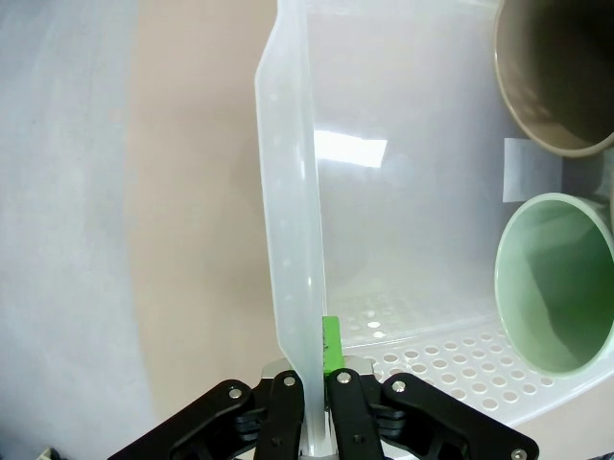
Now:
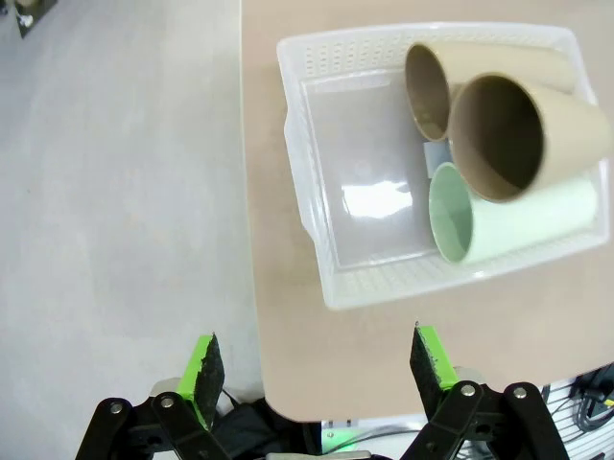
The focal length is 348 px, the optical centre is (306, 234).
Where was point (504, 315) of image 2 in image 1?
hidden
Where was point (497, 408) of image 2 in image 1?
on the gripper
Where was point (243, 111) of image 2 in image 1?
[131, 83]
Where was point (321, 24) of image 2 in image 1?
out of view
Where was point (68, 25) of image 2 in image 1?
out of view
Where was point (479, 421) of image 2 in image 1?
on the gripper
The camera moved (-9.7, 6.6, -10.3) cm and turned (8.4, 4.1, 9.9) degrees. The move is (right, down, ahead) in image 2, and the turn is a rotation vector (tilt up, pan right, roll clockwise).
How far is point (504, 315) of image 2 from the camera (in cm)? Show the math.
Same point in image 1: hidden, so can't triangulate
Estimated depth ≈ 33.7 cm
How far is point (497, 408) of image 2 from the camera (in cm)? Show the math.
Same point in image 1: it moves with the camera, so can't triangulate
Estimated depth ≈ 8.9 cm
